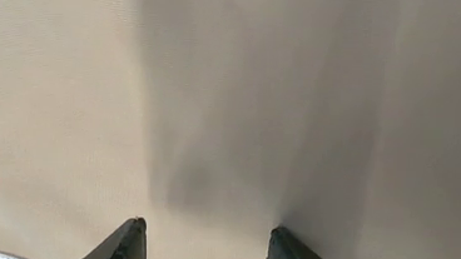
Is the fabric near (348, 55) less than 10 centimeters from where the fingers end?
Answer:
yes
